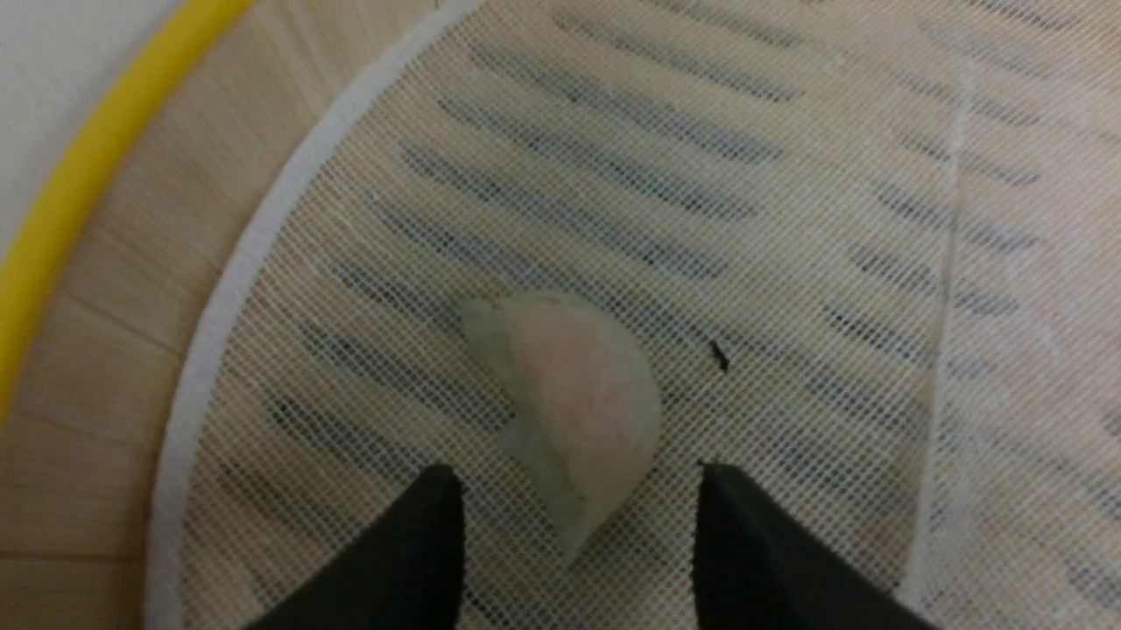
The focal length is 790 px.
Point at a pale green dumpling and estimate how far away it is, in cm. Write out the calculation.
Position in the image: (558, 351)
Edge pixels: (537, 292), (613, 512)
Span in the image = √((613 − 537)² + (512 − 292)²) = 233 px
Physical span ≈ 4.1 cm
Distance from the camera = focal length × physical span ÷ span in the image = 790 × 4.1 ÷ 233 = 13.9 cm
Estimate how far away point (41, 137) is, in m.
0.120
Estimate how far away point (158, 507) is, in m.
0.128
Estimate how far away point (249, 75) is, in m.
0.131
